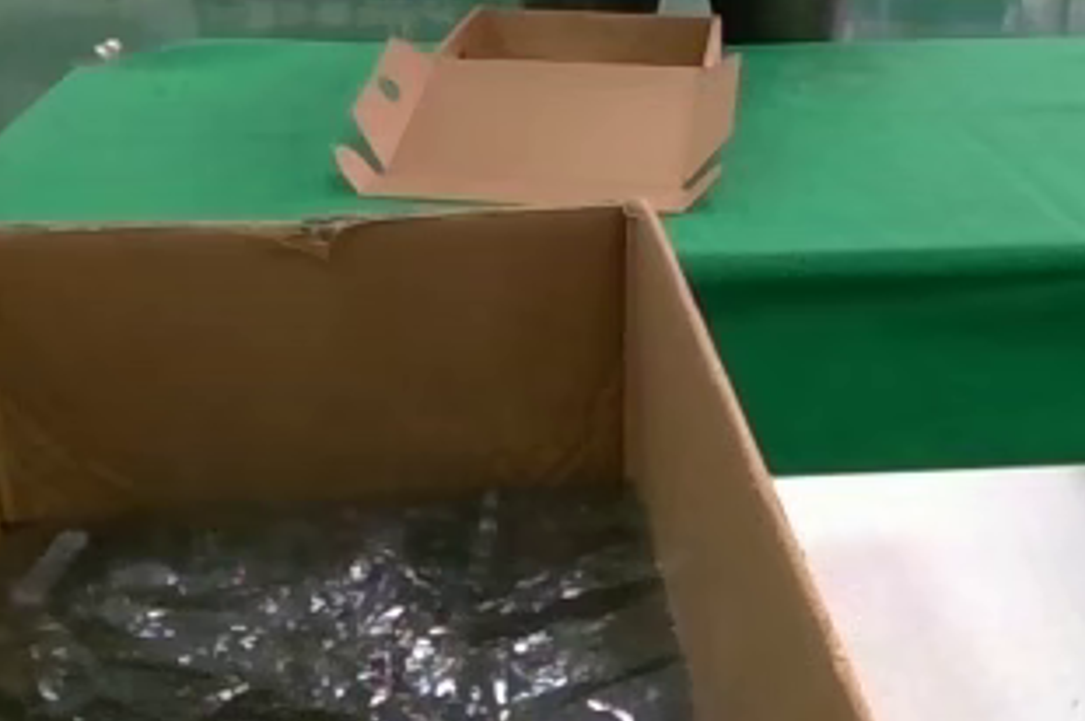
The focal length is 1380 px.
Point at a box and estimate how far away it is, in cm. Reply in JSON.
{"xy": [537, 106], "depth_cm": 114.3}
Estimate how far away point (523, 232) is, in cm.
47.6
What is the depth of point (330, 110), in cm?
122.3
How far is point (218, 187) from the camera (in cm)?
103.5
